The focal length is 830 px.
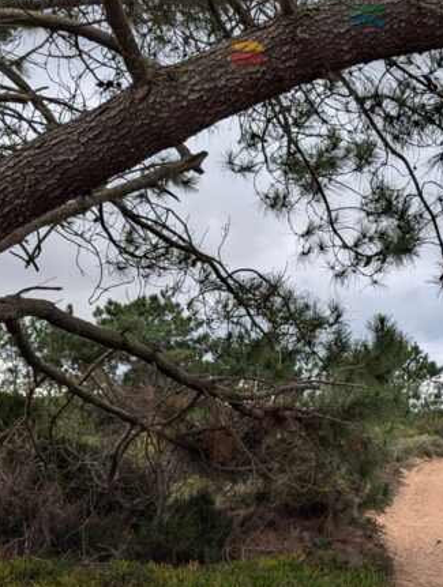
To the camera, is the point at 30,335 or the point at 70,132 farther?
the point at 30,335

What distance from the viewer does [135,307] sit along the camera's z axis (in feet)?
29.9

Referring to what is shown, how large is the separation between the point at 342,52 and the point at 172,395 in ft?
16.2

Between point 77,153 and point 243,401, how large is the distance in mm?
3806

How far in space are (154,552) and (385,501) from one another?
2.88 metres

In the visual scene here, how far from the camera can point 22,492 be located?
9455mm

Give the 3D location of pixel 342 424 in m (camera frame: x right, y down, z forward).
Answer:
(1.19, 1.29, 7.99)

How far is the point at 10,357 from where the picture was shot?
13475mm

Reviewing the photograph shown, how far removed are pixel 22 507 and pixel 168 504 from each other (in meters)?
1.59

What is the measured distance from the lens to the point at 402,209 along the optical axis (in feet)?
18.3

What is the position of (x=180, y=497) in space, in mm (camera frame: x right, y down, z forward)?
(-463, 2426, 9839)

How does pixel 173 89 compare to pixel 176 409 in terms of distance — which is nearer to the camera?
pixel 173 89

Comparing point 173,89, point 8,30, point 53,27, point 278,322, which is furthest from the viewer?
point 278,322

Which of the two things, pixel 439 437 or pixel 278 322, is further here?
pixel 439 437

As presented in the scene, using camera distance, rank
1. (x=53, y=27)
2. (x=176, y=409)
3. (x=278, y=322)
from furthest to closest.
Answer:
(x=176, y=409)
(x=278, y=322)
(x=53, y=27)

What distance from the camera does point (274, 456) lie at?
28.2ft

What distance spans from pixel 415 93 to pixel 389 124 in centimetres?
27

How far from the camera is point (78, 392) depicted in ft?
22.8

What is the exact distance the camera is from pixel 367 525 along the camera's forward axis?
1021 cm

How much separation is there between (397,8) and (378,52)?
0.20m

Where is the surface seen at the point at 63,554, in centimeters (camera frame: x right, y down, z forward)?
(-166, 282, 907)

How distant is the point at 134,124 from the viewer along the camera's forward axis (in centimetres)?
370

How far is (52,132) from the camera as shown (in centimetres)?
386
